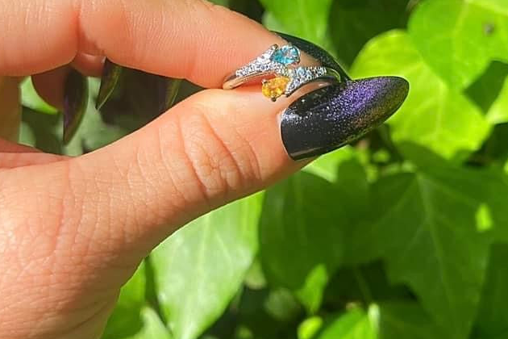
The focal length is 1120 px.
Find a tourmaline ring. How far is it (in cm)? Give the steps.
Pixel: (280, 73)
Edges: (225, 78), (338, 72)
Apparent size = √((338 - 225)² + (78 - 72)²) = 113 px
Physical size ≈ 2.2 cm
Distance from the camera = focal length · physical size / apparent size = 1120 · 2.2 / 113 = 21.8 cm
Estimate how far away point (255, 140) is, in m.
0.216
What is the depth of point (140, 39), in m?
0.235
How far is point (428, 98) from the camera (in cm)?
29.2
